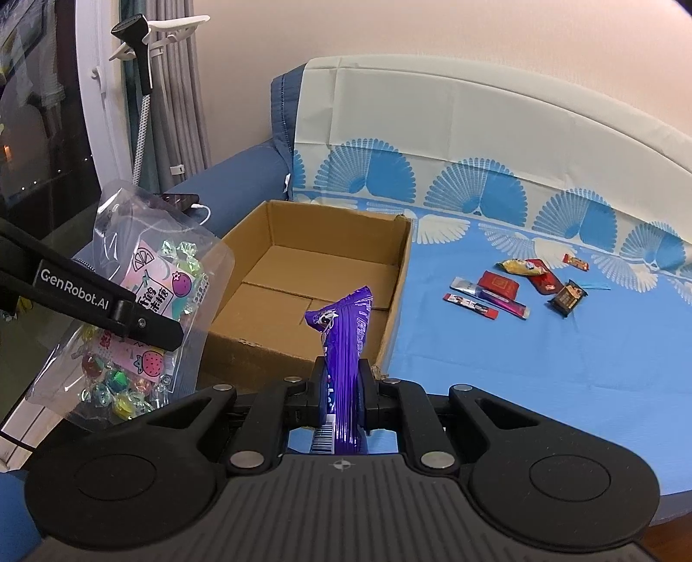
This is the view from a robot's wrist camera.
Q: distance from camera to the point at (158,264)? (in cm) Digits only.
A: 18.1
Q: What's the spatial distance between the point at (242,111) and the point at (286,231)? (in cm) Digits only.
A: 70.5
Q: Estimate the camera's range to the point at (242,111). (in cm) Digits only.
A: 101.9
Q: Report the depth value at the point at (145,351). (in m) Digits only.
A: 0.166
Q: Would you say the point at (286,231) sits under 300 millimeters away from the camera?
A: no
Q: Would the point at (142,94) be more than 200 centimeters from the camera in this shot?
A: no
